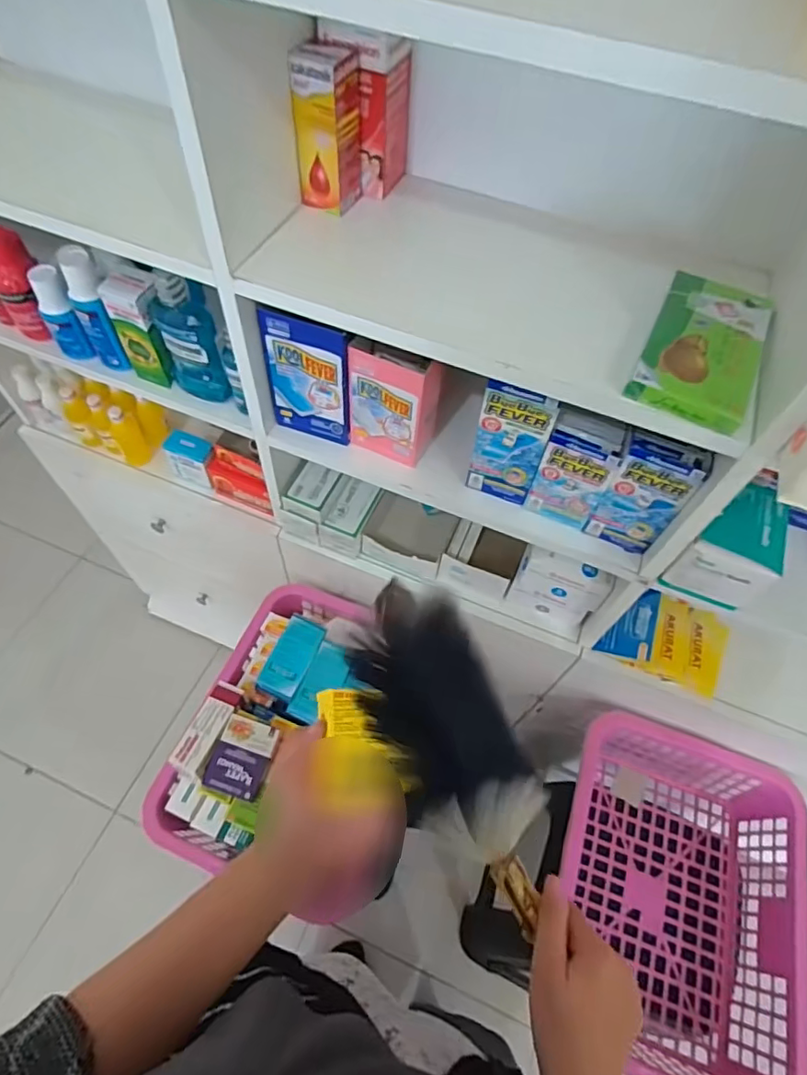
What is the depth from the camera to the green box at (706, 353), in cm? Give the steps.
Edges: (729, 286), (679, 418)
Physical size parallel to the image plane ≈ 12.2 cm
Size in the image = √((729 − 679)² + (418 − 286)²) = 141 px
Focal length ≈ 560 px
Depth = focal length × physical size ÷ size in the image = 560 × 12.2 ÷ 141 = 48.5 cm
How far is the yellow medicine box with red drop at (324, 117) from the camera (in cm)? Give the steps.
Edges: (322, 43), (329, 212)
Physical size parallel to the image plane ≈ 16.2 cm
Size in the image = √((329 − 322)² + (212 − 43)²) = 169 px
Depth = focal length × physical size ÷ size in the image = 560 × 16.2 ÷ 169 = 53.7 cm
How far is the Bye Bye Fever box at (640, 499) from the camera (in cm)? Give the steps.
Edges: (676, 442), (623, 550)
Physical size parallel to the image plane ≈ 12.6 cm
Size in the image = √((676 − 623)² + (550 − 442)²) = 120 px
Depth = focal length × physical size ÷ size in the image = 560 × 12.6 ÷ 120 = 58.8 cm
